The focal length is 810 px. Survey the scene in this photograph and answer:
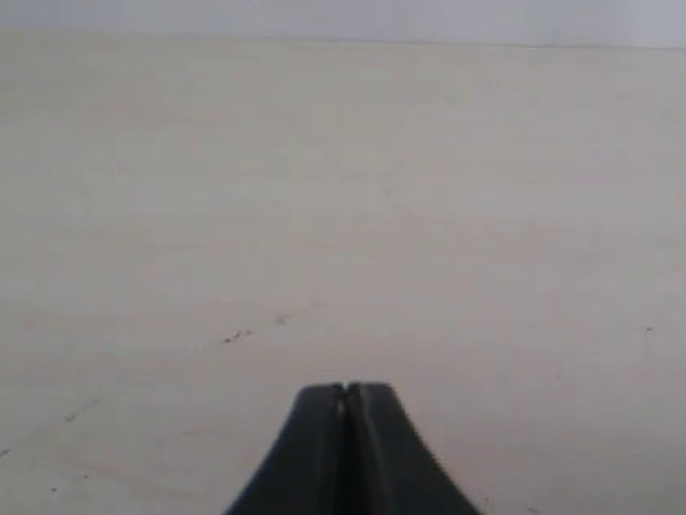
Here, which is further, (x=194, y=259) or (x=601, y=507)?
(x=194, y=259)

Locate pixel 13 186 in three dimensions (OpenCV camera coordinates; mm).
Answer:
(-186, -40, 457)

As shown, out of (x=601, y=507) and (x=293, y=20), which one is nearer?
(x=601, y=507)

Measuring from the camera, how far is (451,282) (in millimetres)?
412

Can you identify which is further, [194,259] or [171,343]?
[194,259]

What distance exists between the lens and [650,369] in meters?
0.370

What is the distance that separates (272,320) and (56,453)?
0.111 m

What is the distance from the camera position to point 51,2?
607 mm

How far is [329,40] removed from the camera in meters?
0.640

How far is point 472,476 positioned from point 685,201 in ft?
0.830

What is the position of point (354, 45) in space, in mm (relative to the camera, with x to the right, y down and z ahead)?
(9, -169, 640)

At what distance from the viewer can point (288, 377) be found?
1.163 feet

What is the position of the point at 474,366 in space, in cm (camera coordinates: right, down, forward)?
(5.9, 4.9, 36.6)

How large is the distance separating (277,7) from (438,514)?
585 millimetres

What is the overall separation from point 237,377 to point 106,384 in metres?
0.055

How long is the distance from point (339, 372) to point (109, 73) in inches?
12.92

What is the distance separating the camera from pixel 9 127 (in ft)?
1.664

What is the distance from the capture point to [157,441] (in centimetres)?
32.4

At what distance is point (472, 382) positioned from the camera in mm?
358

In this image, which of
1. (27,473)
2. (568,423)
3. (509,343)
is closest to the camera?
(27,473)

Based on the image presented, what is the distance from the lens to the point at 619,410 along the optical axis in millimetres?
350

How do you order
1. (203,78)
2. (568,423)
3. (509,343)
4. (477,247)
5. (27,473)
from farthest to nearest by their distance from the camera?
(203,78) → (477,247) → (509,343) → (568,423) → (27,473)

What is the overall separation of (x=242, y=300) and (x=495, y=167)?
7.74 inches
